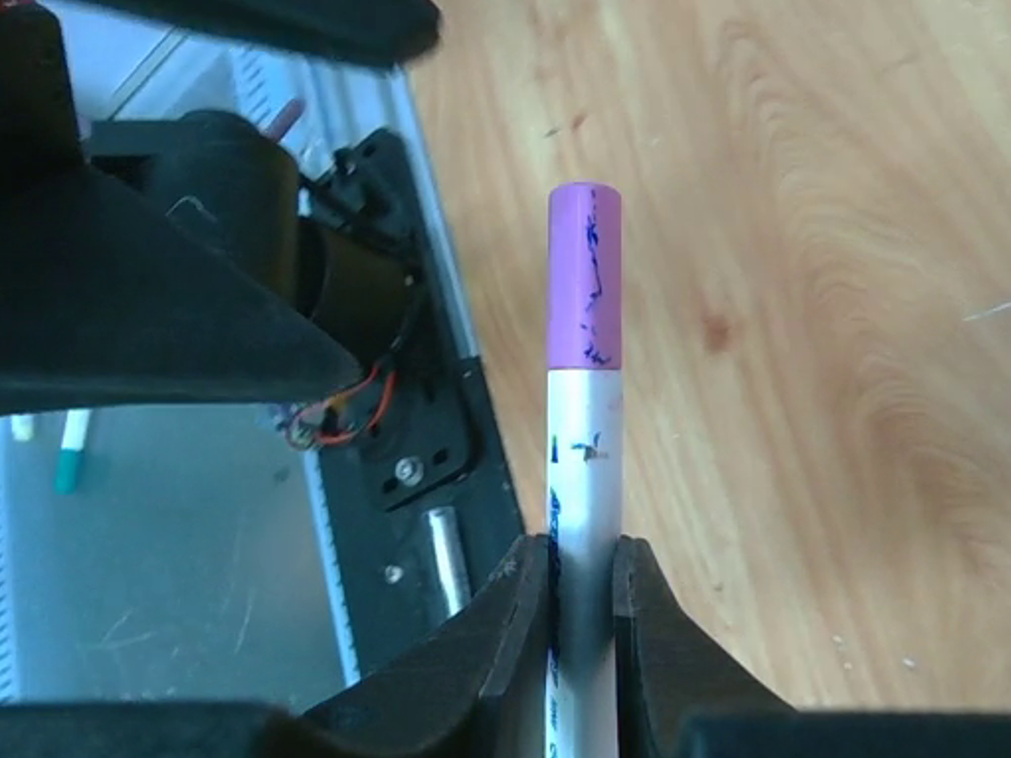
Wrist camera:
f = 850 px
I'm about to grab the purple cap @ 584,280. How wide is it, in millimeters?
Around 12 mm.
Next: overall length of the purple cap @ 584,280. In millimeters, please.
Around 30 mm.
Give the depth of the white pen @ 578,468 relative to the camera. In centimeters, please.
Around 13.7 cm.
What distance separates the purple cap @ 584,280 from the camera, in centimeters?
Around 13.6 cm.
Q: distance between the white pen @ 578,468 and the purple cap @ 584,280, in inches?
Around 1.2 in.
